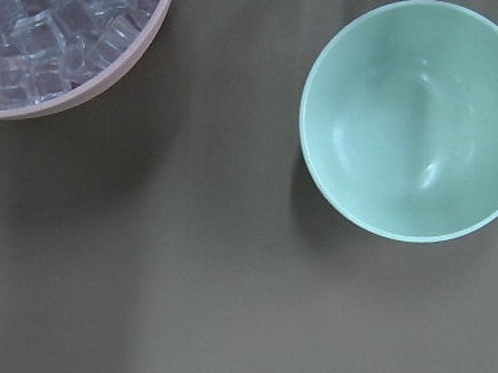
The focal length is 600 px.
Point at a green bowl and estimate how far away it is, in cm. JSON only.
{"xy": [423, 105], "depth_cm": 38.7}
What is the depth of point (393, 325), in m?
0.393
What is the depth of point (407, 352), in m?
0.393
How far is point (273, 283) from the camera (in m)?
0.394
